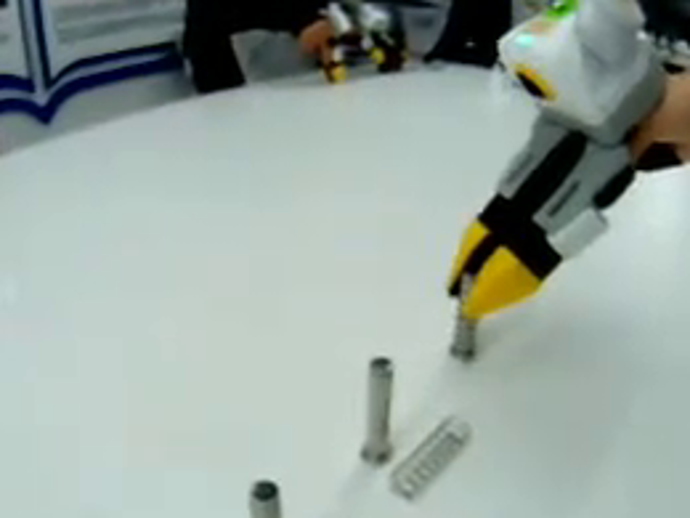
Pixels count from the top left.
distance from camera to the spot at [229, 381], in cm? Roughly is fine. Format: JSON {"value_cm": 33}
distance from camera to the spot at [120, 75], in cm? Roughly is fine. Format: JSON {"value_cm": 228}
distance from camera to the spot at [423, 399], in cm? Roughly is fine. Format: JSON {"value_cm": 32}
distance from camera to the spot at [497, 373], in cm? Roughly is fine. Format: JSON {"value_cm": 34}
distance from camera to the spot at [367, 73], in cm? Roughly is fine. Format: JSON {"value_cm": 152}
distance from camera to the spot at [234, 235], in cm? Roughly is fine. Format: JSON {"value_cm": 52}
